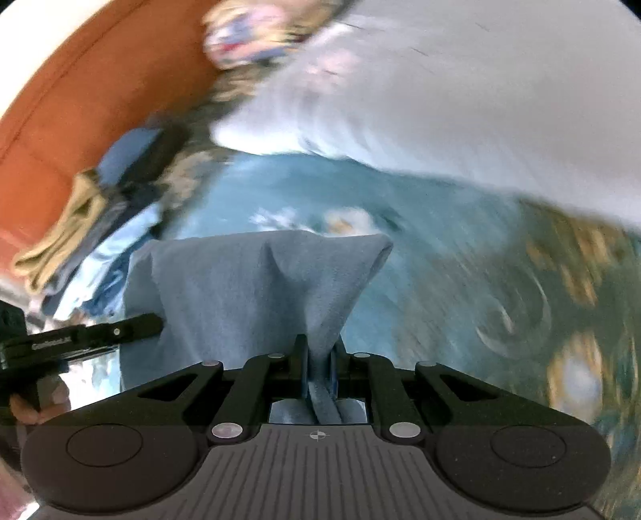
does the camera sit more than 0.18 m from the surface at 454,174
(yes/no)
yes
